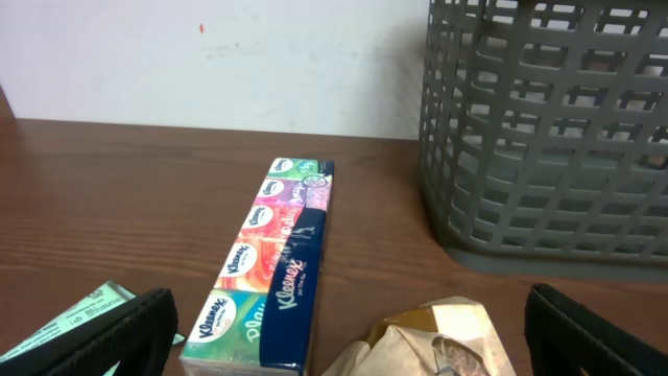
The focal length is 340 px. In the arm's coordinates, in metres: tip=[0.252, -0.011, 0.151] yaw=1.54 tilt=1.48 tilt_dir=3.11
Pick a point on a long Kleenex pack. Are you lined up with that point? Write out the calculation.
Long Kleenex pack: pixel (248, 339)
Where the gripper would land if lowered vertically: below the image
Error right in the image ≈ -0.047 m
Error up in the image ≈ 0.065 m
Image right, in the arm's axes = (cos(yaw), sin(yaw)) = (cos(1.54), sin(1.54)) = (0.031, 1.000)
Image up, in the arm's axes = (-sin(yaw), cos(yaw)) = (-1.000, 0.031)
Move = error right × image right + error up × image up = -0.047 × (0.031, 1.000) + 0.065 × (-1.000, 0.031) = (-0.066, -0.045) m
Goal = tip + move = (0.252, -0.011) + (-0.066, -0.045) = (0.186, -0.056) m
Distance to move = √((-0.066)² + (-0.045)²) = 0.080 m
Lined up (within 0.02 m)? 0.080 ≥ 0.02, so no
